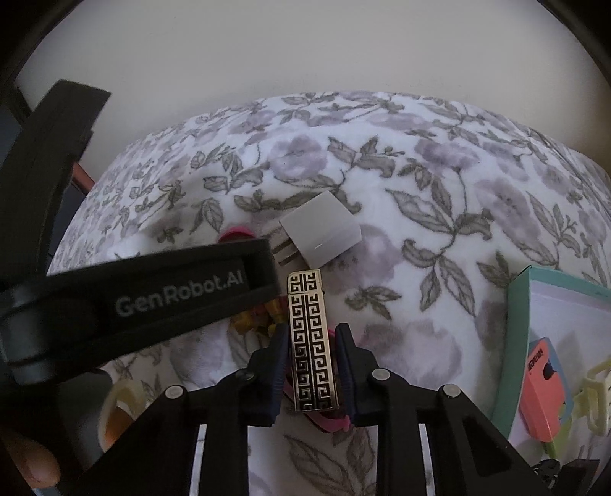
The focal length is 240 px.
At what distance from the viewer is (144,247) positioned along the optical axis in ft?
0.73

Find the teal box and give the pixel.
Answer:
(523, 336)

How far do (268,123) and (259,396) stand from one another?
0.33 m

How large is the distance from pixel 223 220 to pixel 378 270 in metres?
0.14

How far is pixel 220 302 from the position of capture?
0.203 ft

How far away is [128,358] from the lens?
0.17 m

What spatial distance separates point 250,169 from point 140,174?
28.7cm

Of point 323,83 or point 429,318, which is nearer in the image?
point 429,318

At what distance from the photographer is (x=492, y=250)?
13.6 centimetres

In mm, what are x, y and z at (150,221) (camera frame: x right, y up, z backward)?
(-203, 60, -245)

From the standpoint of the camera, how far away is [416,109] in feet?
0.75

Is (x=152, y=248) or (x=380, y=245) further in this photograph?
(x=152, y=248)

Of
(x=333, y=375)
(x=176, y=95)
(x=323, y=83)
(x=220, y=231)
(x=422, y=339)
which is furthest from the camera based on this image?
(x=176, y=95)

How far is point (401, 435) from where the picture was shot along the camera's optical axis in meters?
0.05

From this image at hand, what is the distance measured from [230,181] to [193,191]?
0.05m

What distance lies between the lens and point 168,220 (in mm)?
229

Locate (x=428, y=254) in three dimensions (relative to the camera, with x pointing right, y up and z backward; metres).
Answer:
(0.082, 0.010, -0.148)

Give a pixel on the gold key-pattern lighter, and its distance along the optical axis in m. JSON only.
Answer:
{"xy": [310, 343], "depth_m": 0.110}

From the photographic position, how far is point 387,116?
0.23m
